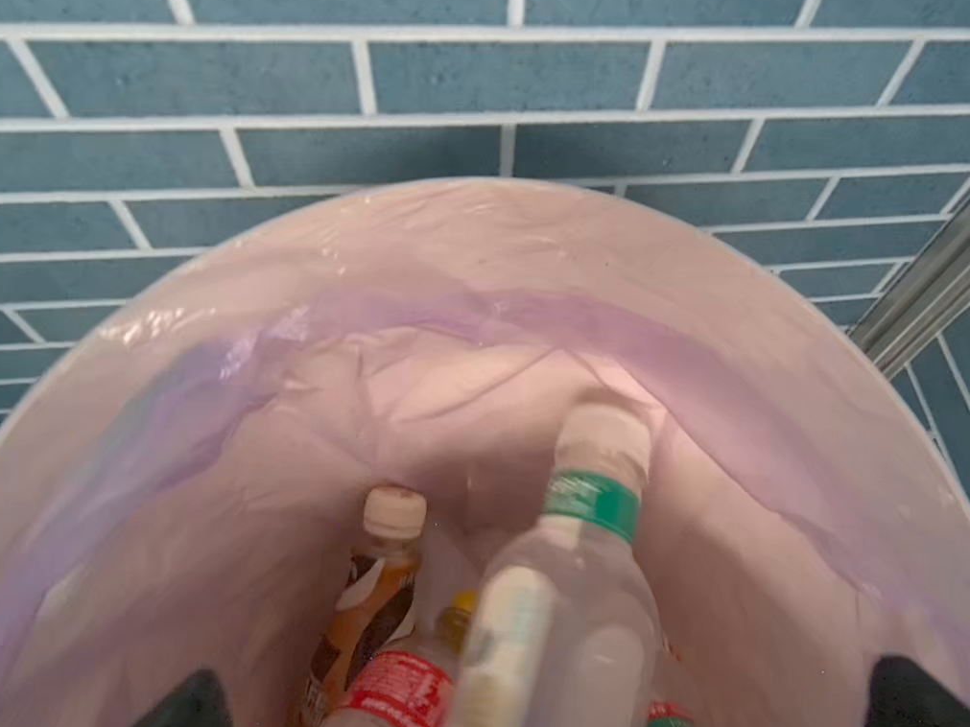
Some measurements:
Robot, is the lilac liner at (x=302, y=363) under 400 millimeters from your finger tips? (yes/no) yes
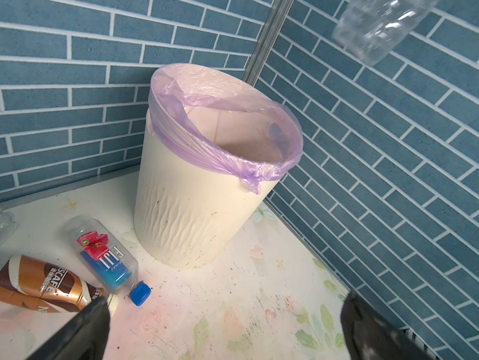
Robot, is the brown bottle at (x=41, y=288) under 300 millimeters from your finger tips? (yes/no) no
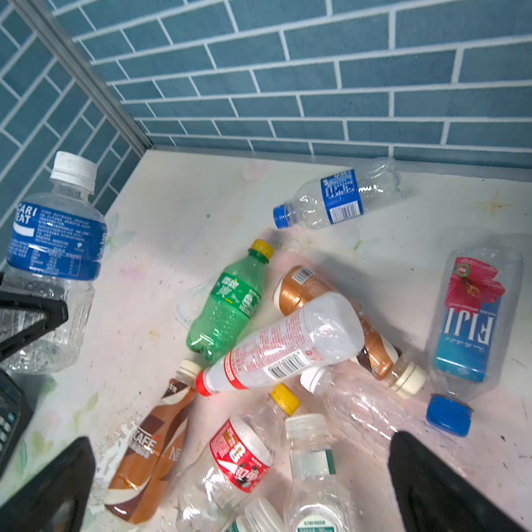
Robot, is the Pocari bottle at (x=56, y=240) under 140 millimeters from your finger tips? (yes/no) no
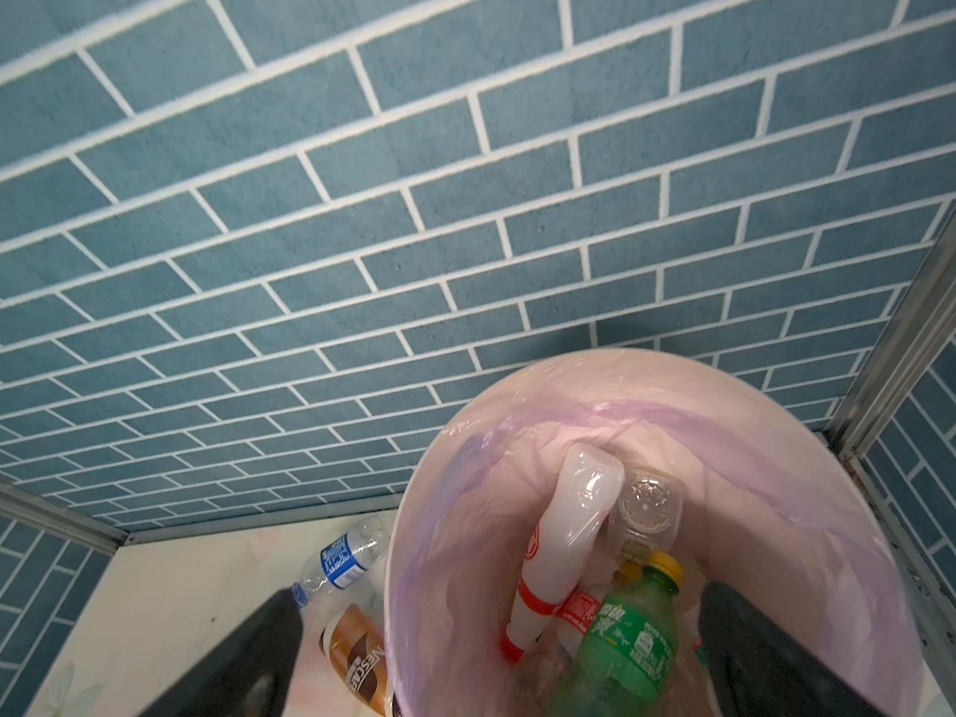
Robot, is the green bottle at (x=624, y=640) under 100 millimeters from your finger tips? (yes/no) no
